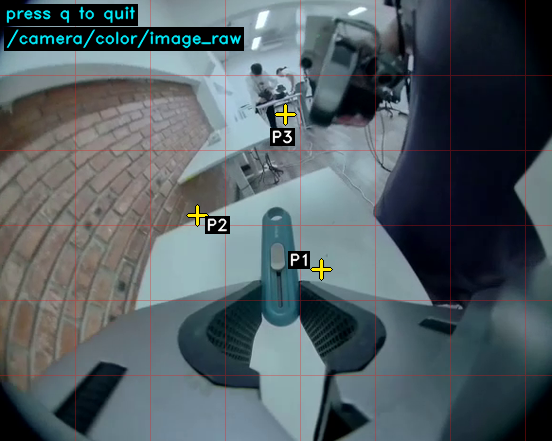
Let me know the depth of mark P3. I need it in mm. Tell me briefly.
Approximately 4042 mm.
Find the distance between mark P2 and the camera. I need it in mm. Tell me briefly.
Roughly 818 mm from the viewpoint.
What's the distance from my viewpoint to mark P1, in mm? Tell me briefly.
Its depth is about 196 mm.
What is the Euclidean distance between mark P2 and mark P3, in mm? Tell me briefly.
4795 mm
